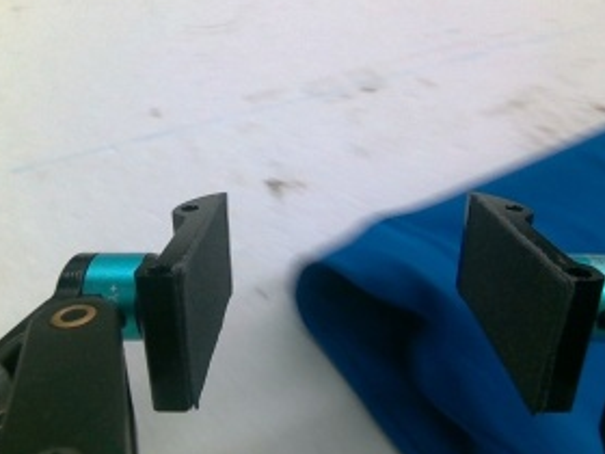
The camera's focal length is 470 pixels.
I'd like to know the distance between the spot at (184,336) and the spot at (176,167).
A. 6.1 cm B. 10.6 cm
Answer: B.
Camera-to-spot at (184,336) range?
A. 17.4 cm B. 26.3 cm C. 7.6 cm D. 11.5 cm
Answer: C.
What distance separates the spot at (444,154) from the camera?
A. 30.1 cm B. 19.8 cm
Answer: B.
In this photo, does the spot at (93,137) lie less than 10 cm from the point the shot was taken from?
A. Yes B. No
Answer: B.
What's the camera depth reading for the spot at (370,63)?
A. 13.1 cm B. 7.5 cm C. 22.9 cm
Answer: C.
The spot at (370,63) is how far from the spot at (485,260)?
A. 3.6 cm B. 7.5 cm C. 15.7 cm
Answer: C.
